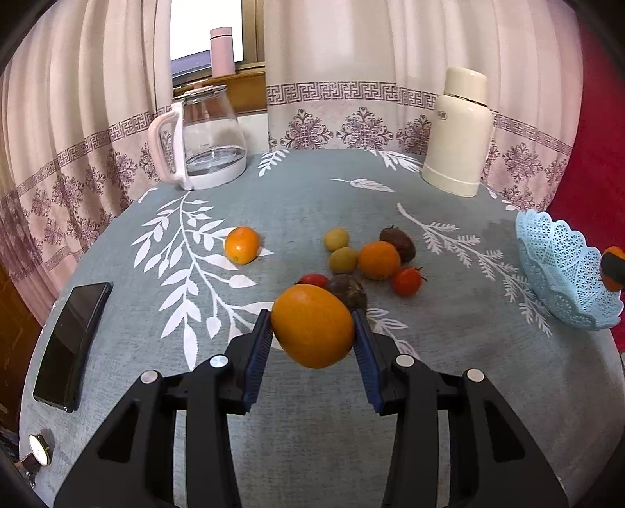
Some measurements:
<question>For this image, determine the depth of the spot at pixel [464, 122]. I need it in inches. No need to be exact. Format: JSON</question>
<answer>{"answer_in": 12}</answer>
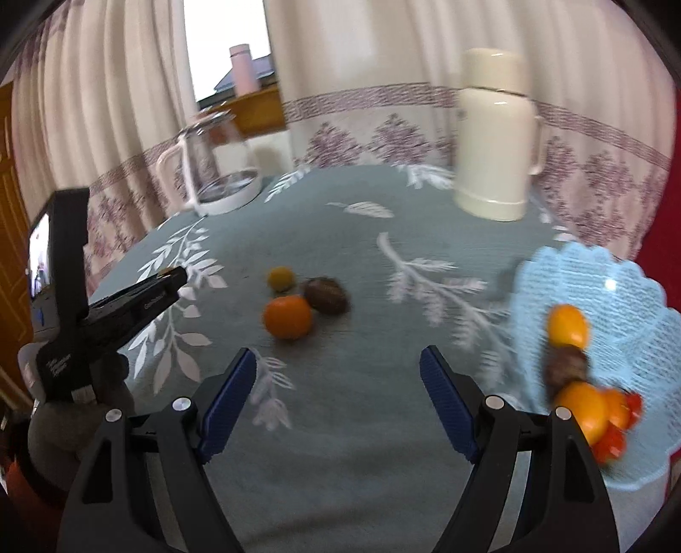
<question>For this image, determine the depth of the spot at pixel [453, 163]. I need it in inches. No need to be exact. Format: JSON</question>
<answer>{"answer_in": 21}</answer>
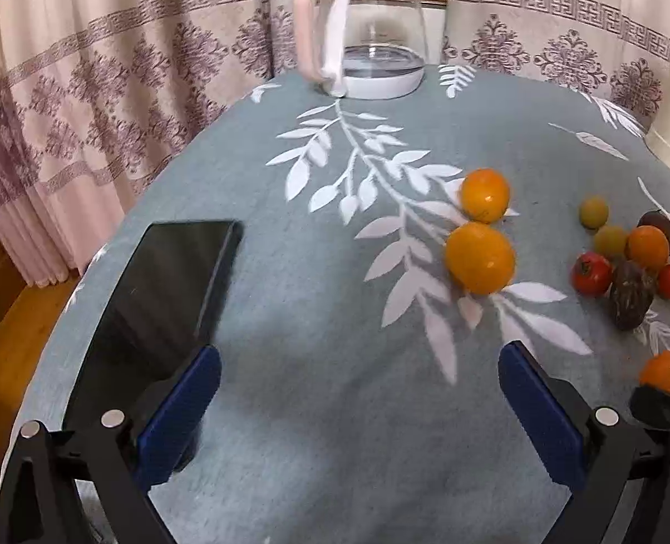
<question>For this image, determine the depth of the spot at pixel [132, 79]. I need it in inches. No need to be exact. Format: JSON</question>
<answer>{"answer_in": 22}</answer>
